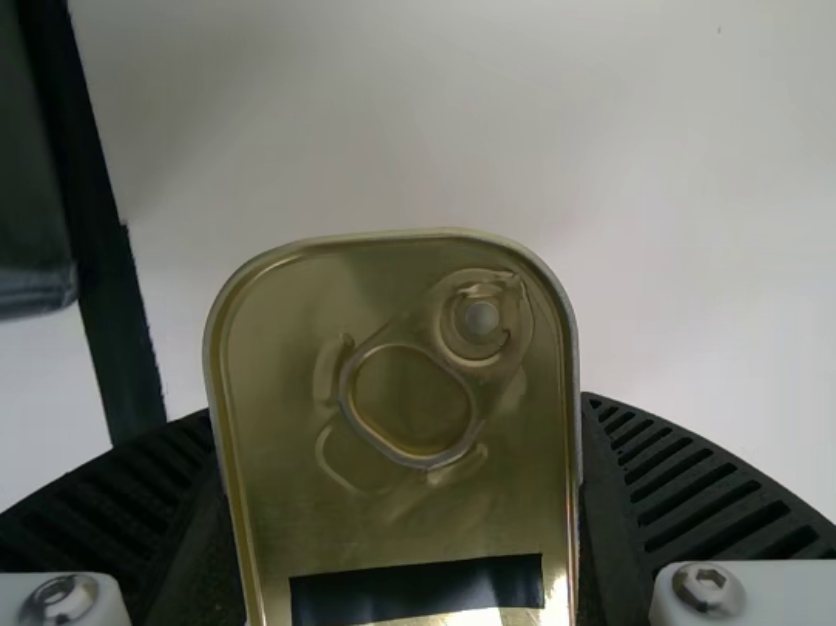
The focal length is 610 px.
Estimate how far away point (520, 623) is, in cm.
9.5
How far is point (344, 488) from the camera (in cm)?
9.1
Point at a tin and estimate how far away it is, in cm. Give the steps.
Position in the image: (417, 525)
Opposite edges: (228, 490), (576, 484)
Size in pixels = sqrt((576 - 228)**2 + (490 - 484)**2) = 348 px
Physical size ~ 5.2 cm
Depth = focal length * physical size / size in pixels = 610 * 5.2 / 348 = 9.1 cm
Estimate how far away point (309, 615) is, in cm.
9.2
